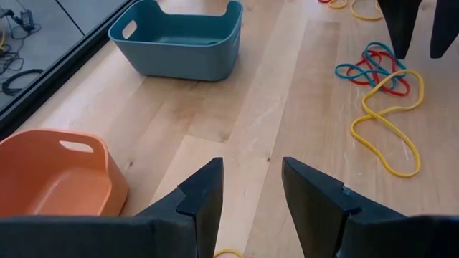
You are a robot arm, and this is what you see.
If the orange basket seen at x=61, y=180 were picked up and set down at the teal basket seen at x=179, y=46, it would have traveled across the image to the right.
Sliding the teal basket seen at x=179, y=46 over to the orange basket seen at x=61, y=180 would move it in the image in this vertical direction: down.
